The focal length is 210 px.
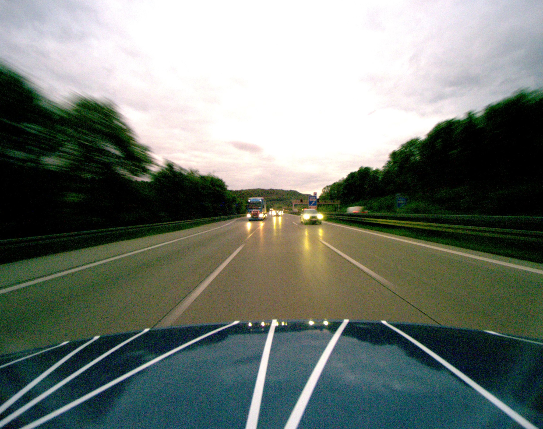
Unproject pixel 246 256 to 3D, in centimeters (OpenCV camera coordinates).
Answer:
(-92, 155, 783)

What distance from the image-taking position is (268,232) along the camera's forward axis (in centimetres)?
1646

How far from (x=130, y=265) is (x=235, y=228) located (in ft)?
47.1

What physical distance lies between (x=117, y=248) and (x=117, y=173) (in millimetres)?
13808

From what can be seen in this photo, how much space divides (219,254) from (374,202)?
7724cm

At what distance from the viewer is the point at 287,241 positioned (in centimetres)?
1115

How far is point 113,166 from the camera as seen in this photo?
68.2 feet

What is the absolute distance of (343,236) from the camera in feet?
42.0

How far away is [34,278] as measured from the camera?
5755 mm

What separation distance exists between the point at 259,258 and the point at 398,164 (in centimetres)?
7595

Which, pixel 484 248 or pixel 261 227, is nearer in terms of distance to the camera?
pixel 484 248

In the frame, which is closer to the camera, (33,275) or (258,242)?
(33,275)

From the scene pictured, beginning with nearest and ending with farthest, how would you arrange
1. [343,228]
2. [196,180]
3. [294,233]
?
1. [294,233]
2. [343,228]
3. [196,180]

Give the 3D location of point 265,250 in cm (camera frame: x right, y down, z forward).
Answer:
(-27, 151, 883)

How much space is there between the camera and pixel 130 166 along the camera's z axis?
20898 millimetres

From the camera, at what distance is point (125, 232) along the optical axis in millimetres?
12984

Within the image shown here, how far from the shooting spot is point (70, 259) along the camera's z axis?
8116 mm

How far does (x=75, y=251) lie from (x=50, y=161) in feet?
22.2

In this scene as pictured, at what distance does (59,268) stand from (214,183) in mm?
42284

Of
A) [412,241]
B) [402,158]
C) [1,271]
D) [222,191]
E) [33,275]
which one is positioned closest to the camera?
[33,275]

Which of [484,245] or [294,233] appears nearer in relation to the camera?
[484,245]

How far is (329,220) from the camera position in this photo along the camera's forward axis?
27900 mm

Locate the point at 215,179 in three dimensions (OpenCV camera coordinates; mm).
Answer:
(-12726, -7887, 48211)
